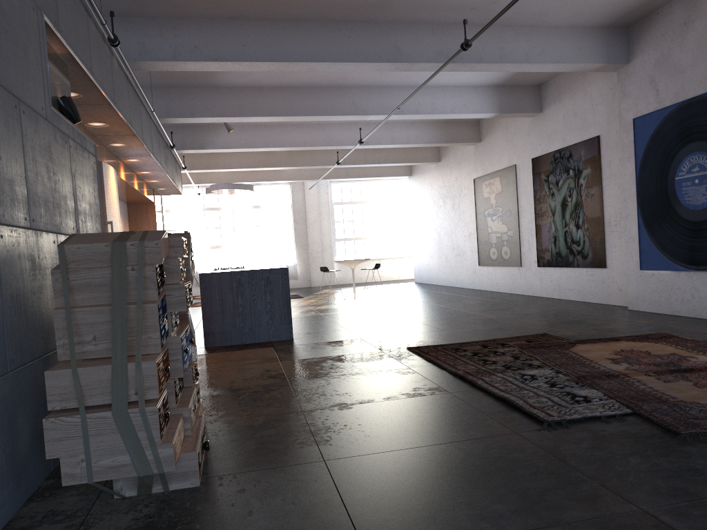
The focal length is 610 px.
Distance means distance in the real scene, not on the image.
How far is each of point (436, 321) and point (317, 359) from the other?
121 inches

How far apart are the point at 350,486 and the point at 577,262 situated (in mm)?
8609

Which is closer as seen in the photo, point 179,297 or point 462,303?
point 179,297

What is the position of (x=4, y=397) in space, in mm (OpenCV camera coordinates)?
(-1698, 541, 2769)

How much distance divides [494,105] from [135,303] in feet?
31.0

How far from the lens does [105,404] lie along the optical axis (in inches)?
110

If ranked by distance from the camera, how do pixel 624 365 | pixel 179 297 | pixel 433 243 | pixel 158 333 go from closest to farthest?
pixel 158 333 < pixel 179 297 < pixel 624 365 < pixel 433 243

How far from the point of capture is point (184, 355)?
11.4ft

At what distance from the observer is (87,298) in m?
2.93

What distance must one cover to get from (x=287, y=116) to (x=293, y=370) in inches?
230

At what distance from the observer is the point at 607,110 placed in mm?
9440

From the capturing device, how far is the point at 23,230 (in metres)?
3.19

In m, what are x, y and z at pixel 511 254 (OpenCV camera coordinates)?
(2.83, -0.50, 13.06)

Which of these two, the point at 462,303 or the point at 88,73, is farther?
the point at 462,303

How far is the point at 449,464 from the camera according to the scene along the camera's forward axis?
3.05 meters

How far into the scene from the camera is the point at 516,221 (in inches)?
501

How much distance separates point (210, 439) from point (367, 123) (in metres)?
10.8

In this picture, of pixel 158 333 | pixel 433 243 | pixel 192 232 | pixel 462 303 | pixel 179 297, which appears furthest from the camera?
pixel 192 232

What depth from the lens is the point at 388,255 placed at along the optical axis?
22.8 metres

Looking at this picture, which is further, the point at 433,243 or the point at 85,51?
the point at 433,243

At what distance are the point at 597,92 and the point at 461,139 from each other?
473 cm

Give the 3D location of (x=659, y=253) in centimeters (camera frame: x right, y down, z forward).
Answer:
(375, -33, 818)

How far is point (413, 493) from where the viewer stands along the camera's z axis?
8.90ft
